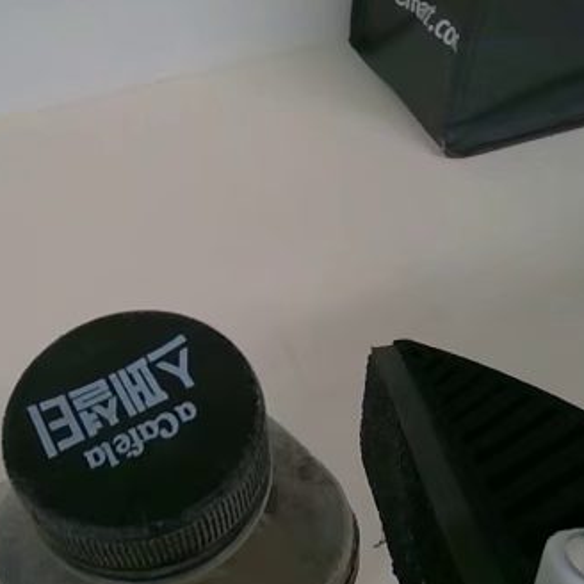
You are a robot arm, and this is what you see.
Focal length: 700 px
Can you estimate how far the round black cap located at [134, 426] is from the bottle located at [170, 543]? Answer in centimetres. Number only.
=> 1.7
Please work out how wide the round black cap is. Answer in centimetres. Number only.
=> 3.6
